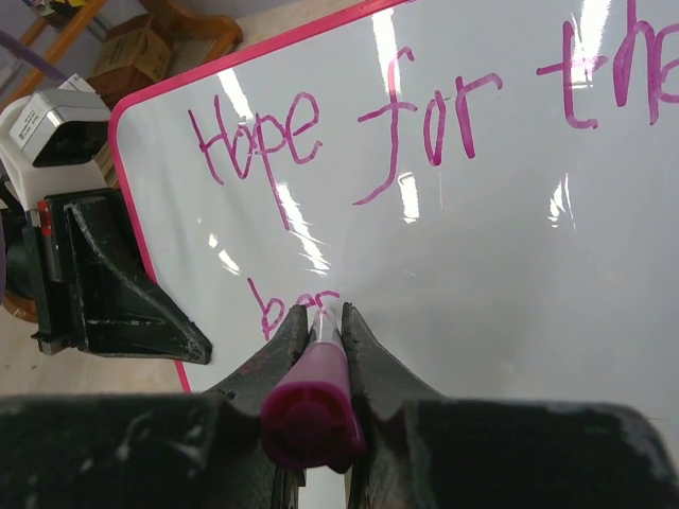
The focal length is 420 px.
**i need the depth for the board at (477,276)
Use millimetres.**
186mm.

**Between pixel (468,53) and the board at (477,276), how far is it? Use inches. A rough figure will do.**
4in.

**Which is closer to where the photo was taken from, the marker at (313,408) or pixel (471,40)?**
The marker at (313,408).

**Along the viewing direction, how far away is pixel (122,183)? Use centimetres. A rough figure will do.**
26cm.

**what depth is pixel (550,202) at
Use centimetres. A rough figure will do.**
17cm.

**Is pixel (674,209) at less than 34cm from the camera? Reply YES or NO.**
YES.

